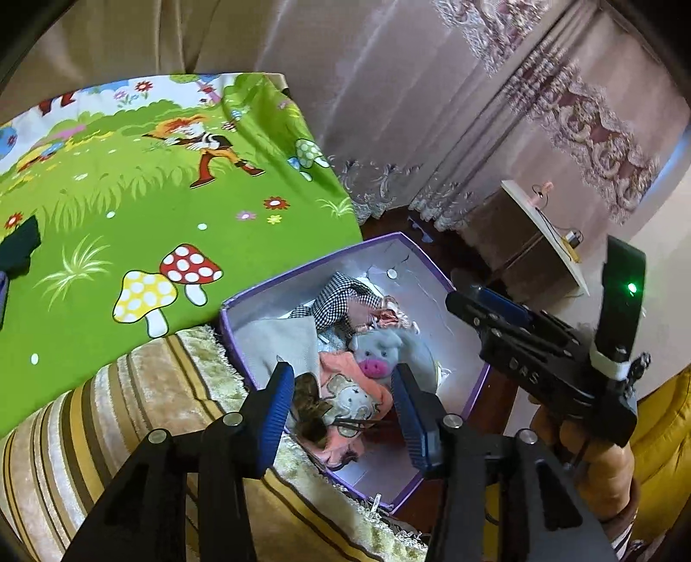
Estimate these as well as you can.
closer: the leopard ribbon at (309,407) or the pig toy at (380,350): The leopard ribbon.
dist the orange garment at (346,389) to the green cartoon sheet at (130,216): 307 mm.
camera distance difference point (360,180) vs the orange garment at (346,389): 748 mm.
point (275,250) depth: 284 mm.
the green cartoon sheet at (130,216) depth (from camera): 219 mm.
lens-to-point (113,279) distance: 180 mm.
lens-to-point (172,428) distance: 106 mm.
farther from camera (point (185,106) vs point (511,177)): Point (511,177).
